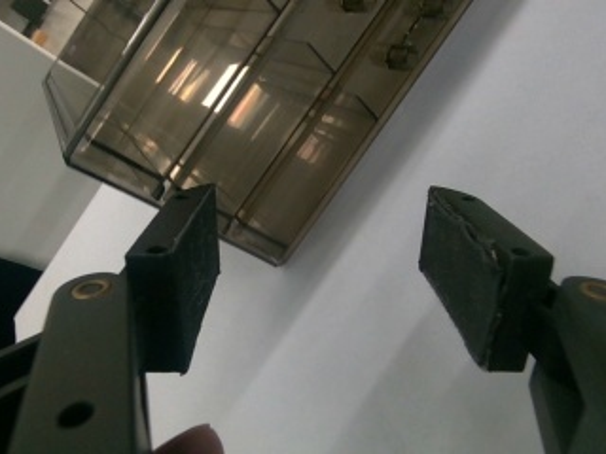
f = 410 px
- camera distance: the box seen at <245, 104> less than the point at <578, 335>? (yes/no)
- No
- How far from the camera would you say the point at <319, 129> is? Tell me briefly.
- Roughly 17.1 cm.
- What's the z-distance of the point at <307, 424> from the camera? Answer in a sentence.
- That's 15.5 cm.
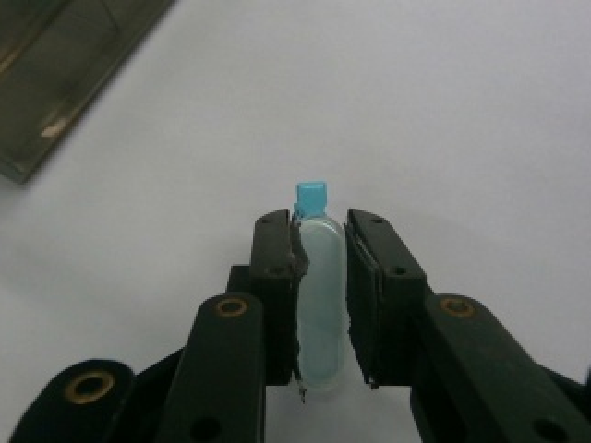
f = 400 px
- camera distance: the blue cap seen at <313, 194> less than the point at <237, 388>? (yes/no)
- No
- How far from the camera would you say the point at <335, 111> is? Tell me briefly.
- Roughly 14.5 cm.
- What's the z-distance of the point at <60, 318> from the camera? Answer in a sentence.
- That's 12.3 cm.
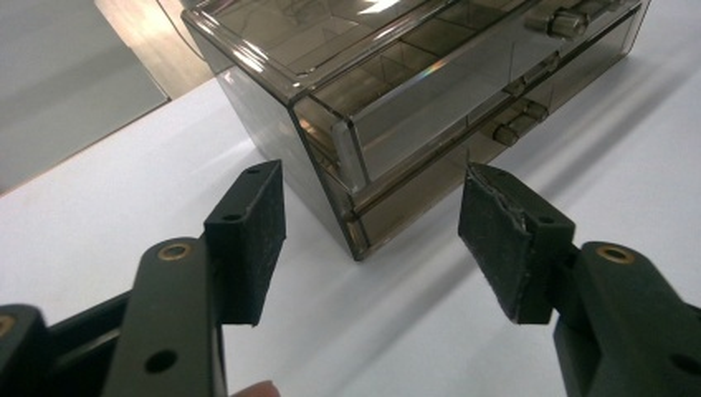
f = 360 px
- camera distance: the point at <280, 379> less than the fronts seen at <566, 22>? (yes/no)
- No
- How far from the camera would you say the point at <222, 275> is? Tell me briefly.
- Roughly 8.0 cm.
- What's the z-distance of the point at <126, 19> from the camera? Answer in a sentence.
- That's 239.9 cm.
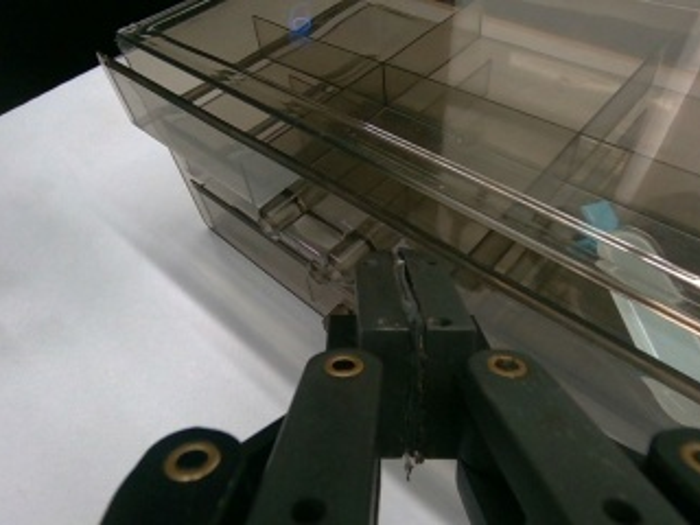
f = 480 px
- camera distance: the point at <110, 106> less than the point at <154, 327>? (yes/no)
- No
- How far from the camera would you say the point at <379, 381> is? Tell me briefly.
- Roughly 6.9 cm.
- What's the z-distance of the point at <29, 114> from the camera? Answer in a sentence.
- That's 34.6 cm.
